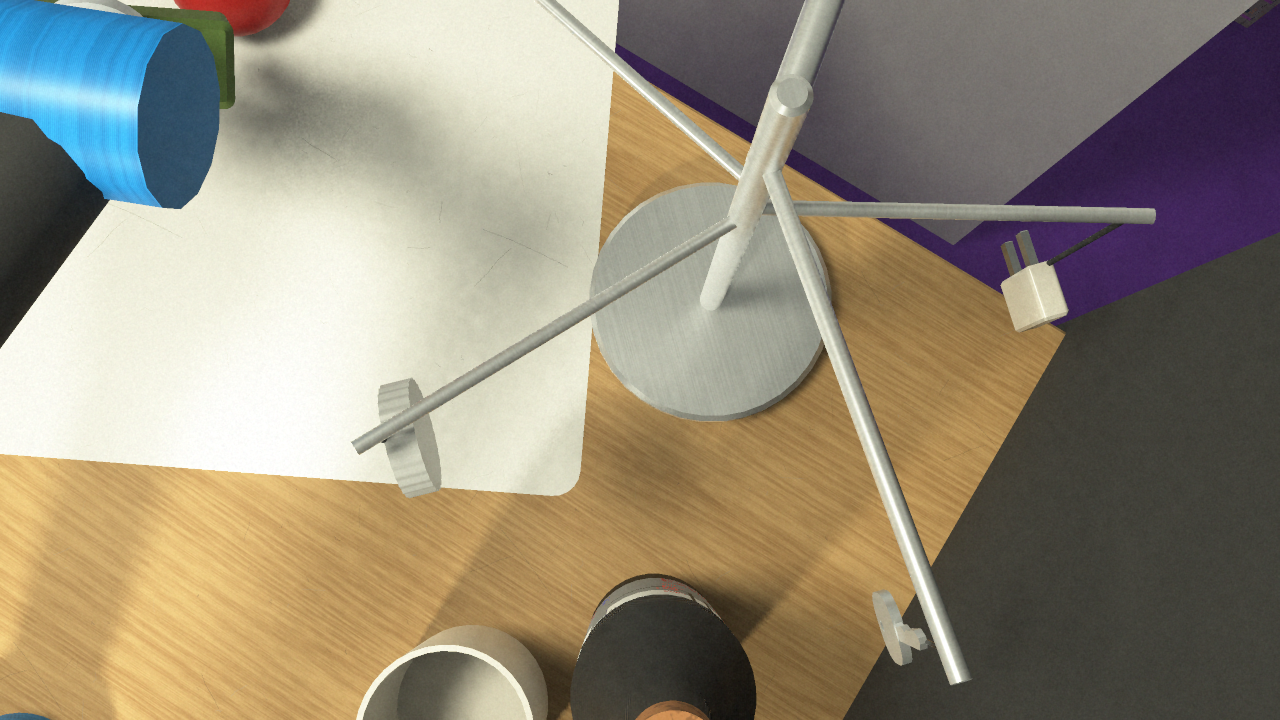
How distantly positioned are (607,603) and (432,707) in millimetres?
146

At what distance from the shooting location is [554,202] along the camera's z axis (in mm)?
669

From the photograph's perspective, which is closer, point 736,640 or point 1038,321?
point 736,640

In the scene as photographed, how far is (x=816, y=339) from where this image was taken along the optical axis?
64.6 centimetres

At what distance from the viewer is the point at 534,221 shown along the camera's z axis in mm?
668

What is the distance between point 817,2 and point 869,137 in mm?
990

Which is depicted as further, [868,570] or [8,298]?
[868,570]

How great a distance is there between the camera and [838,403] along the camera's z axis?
0.655m

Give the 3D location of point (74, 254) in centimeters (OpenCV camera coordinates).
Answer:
(-33.8, -6.3, 66.2)

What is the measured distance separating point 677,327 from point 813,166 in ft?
3.050

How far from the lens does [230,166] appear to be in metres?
0.670

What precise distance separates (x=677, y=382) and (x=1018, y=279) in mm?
200

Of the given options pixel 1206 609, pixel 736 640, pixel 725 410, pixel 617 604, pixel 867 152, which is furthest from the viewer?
pixel 867 152

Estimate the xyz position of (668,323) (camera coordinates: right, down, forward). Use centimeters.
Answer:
(1.7, -2.1, 64.6)

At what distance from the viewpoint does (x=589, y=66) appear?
68.0 centimetres

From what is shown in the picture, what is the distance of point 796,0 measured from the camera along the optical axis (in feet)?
3.749

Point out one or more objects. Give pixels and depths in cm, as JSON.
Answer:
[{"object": "plug", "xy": [1031, 287], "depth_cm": 52.1}, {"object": "cap", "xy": [410, 441], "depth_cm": 42.9}]

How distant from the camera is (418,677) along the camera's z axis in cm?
62.9
